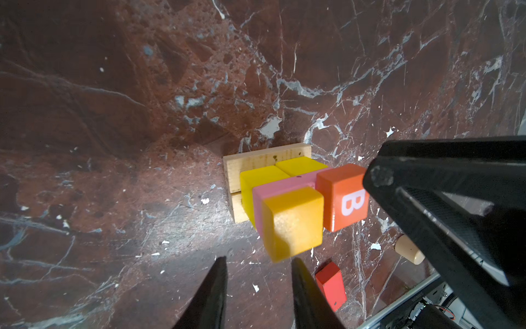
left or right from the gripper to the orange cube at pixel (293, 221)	Right
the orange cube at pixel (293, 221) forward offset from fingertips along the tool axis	0.9 centimeters
